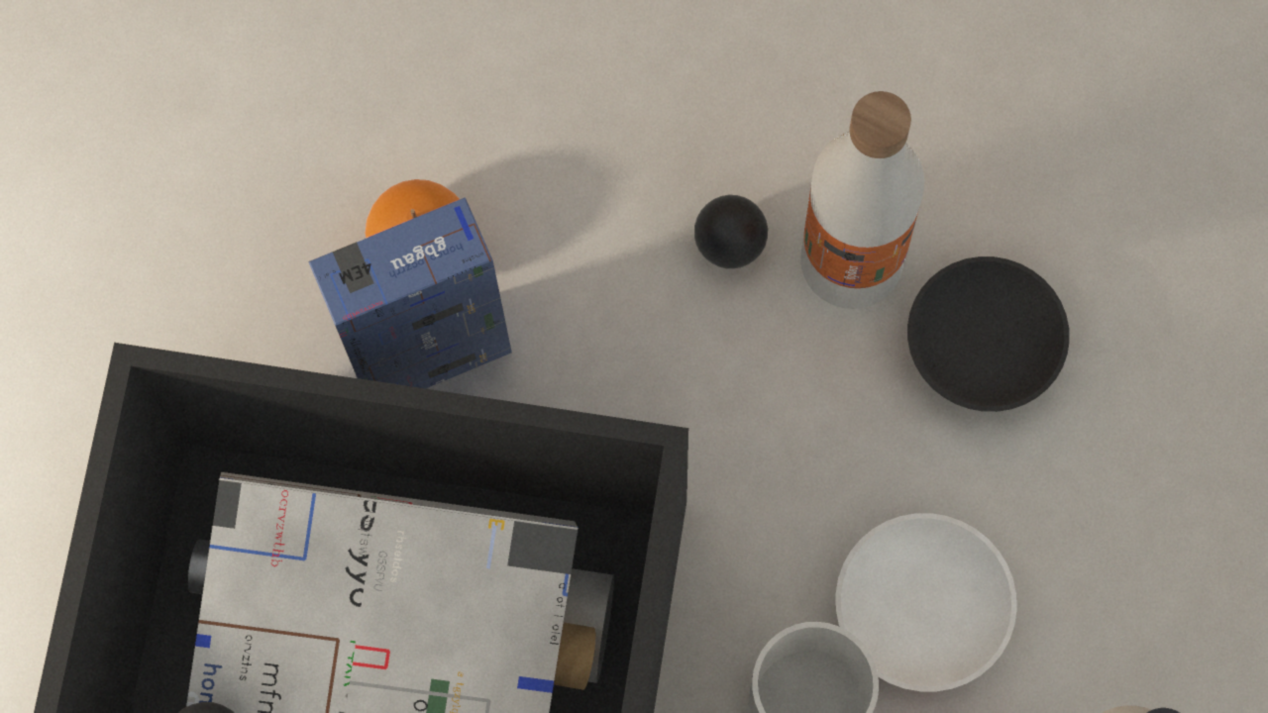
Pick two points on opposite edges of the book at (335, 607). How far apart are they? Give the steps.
Physical span ≈ 18.5 cm
Opposite edges: (203, 589), (560, 638)
Span in the image = √((560 − 203)² + (638 − 589)²) = 360 px
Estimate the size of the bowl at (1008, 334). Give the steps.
Physical span ≈ 9.2 cm
Opposite edges: (907, 334), (1069, 334)
Span in the image = 1069 − 907 = 162 px
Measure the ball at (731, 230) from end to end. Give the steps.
Physical span ≈ 4.2 cm
Opposite edges: (731, 195), (731, 268)
Span in the image = 268 − 195 = 73 px
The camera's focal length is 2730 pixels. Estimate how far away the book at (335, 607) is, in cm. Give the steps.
Depth = focal length × physical span / span in the image = 2730 × 18.5 / 360 = 140.3 cm
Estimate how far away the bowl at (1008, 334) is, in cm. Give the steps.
Depth = focal length × physical span / span in the image = 2730 × 9.2 / 162 = 155.0 cm
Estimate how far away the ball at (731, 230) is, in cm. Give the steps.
Depth = focal length × physical span / span in the image = 2730 × 4.2 / 73 = 157.1 cm
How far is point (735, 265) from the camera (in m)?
1.569
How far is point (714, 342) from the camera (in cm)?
158.1
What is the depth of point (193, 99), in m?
1.626
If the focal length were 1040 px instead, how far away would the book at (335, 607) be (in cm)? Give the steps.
Depth = focal length × physical span / span in the image = 1040 × 18.5 / 360 = 53.4 cm
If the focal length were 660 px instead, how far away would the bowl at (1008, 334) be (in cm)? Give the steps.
Depth = focal length × physical span / span in the image = 660 × 9.2 / 162 = 37.5 cm
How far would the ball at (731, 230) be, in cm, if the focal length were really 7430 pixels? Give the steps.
Depth = focal length × physical span / span in the image = 7430 × 4.2 / 73 = 427.5 cm
